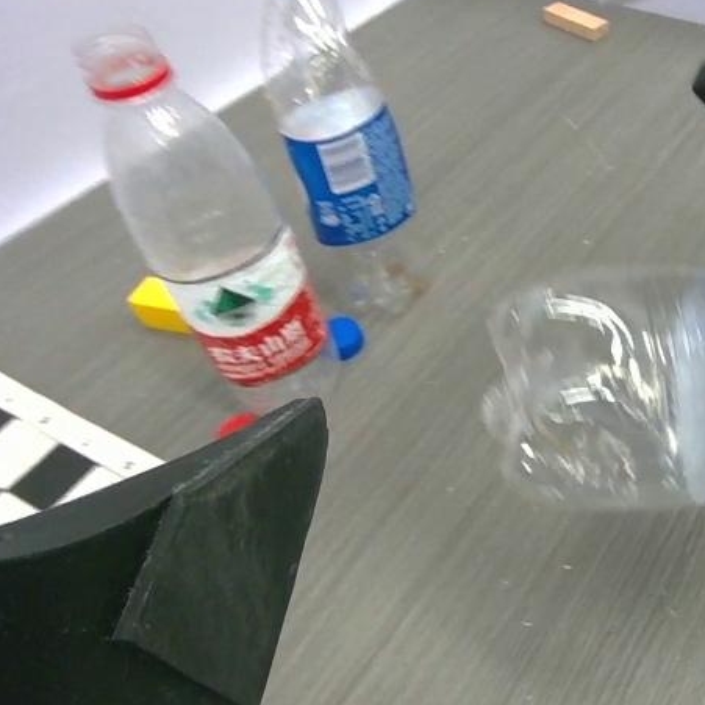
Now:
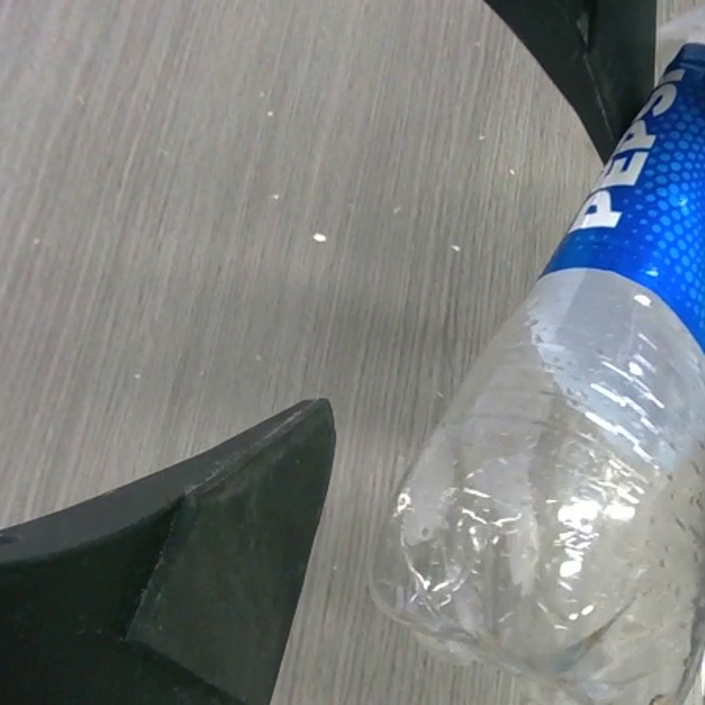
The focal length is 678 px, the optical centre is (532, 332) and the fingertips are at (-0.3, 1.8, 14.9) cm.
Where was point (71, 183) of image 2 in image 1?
[463, 354]
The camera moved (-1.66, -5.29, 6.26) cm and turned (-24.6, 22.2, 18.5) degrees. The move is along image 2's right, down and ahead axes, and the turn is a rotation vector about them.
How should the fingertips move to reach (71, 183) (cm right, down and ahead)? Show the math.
Match in image 1: (463, 354)
Lens distortion: small
Corrected for the turn = (463, 354) rotated by (24.6, -22.2, -18.5) degrees = (113, 108)
Disparity in y = 108 - 183 = -75 px
Pixels from centre = 108 - 332 = -224 px
Depth = (focal length * move down - pixels from centre * move ahead) / disparity = (678 * (-5.29) - (-224) * 6.26) / (-75) = (-3586.62 - (-1402.24)) / (-75) = -2184.38 / (-75) = 29.1 cm
Right of the camera ~ -20.1 cm
Down from the camera ~ -6.5 cm
From the fingertips = (right, down, depth) - fingertips = (-20.1, -6.5, 29.1) - (-0.3, 1.8, 14.9) = (-19.8, -8.3, 14.2) cm
Between the fingers? no
